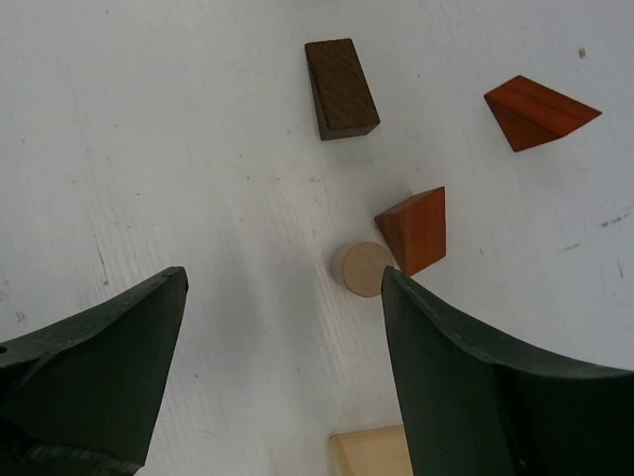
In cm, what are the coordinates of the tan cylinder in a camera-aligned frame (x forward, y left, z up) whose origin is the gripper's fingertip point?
7.4, -3.7, -0.3

